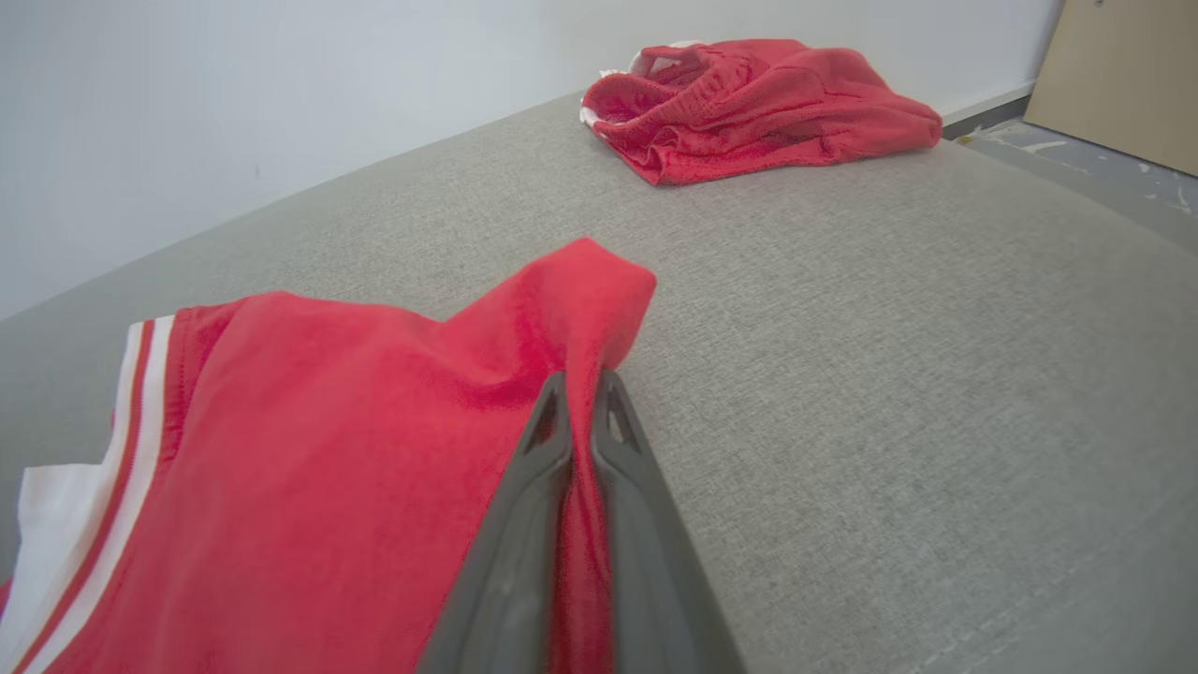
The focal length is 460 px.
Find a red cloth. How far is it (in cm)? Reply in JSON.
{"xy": [754, 104], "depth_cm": 23.1}
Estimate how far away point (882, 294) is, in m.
0.179
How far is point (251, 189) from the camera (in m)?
0.534
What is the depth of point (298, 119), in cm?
51.0
